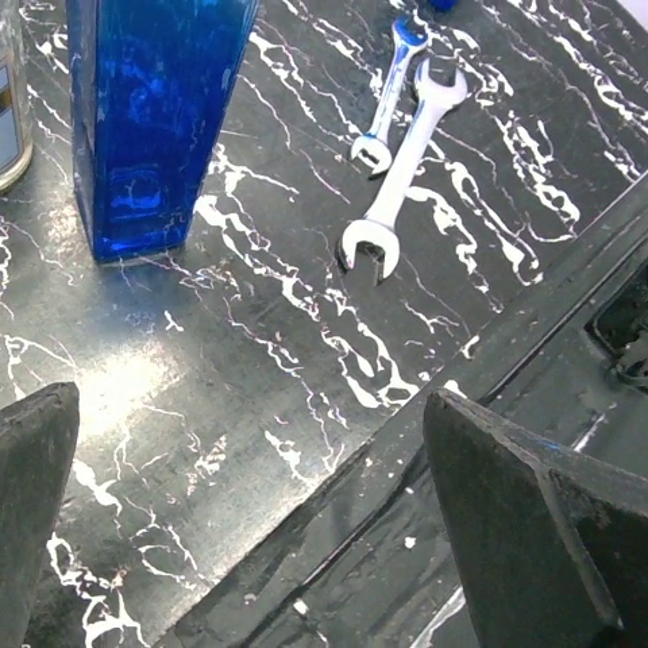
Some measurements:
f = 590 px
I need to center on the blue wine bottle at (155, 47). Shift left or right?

Left.

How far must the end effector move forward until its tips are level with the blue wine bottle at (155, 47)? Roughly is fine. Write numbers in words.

Fourteen centimetres.

